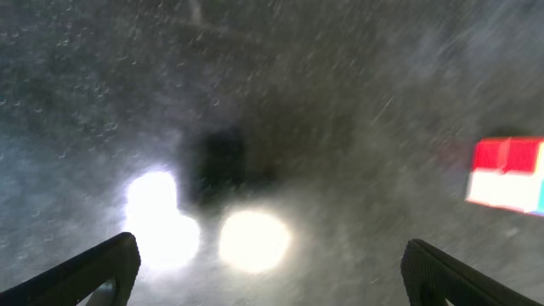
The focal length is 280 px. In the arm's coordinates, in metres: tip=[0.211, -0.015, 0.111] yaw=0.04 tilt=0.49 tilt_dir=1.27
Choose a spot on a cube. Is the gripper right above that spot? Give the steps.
Cube: at (508, 174)
Going straight down, the gripper lands at: (246, 191)
Offset right in the image ≈ 0.196 m
Offset up in the image ≈ 0.017 m
Image right, in the arm's axes = (cos(yaw), sin(yaw)) = (cos(0.04), sin(0.04)) = (0.999, 0.040)
Image up, in the arm's axes = (-sin(yaw), cos(yaw)) = (-0.040, 0.999)
Move = offset right × image right + offset up × image up = 0.196 × (0.999, 0.040) + 0.017 × (-0.040, 0.999) = (0.195, 0.025) m
Target = tip + move = (0.211, -0.015) + (0.195, 0.025) = (0.406, 0.010) m
Distance to move = √(0.195² + 0.025²) = 0.197 m
Lined up (within 0.02 m)? 0.197 ≥ 0.02, so no
